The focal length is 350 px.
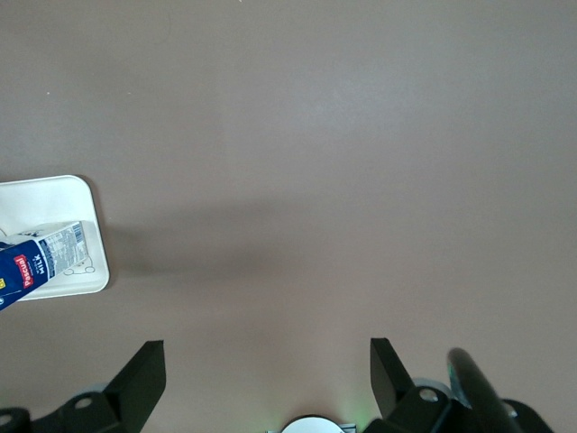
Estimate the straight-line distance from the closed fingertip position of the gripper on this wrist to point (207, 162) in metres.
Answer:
0.490

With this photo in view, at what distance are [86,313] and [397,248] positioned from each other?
1.979 ft

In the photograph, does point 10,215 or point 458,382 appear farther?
point 10,215

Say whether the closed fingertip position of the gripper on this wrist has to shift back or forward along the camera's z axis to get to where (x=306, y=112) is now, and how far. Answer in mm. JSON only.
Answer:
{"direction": "forward", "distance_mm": 427}

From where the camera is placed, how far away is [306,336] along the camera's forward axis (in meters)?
0.673

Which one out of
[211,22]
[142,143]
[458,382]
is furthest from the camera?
[142,143]

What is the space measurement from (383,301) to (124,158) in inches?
21.13

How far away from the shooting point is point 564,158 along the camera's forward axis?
23.72 inches

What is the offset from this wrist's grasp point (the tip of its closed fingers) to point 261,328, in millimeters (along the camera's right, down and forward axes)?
(-45, 153, 506)

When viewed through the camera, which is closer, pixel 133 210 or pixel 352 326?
pixel 133 210

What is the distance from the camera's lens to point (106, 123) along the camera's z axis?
59.6cm

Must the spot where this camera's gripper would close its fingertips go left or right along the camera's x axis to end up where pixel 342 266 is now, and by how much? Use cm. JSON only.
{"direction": "right", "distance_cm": 10.6}

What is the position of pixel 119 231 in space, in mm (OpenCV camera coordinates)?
(-312, 24, 633)

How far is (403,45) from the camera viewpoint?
569 mm

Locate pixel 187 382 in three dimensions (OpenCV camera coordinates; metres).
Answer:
(-0.208, 0.331, 0.695)

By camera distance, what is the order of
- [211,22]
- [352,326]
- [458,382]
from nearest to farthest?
1. [458,382]
2. [211,22]
3. [352,326]

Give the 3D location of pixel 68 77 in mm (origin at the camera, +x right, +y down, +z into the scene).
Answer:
(-375, -237, 581)

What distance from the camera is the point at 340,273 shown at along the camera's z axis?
647mm

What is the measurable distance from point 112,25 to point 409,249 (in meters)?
0.635

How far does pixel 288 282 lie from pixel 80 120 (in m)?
0.463

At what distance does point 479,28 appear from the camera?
1.846ft

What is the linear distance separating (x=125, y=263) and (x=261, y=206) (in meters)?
0.277

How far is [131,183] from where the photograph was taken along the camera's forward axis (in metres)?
0.616

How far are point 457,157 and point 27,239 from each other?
0.706 meters

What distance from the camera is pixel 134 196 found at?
0.620 m

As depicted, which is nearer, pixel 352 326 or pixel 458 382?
pixel 458 382

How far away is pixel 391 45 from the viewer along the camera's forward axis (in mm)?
569
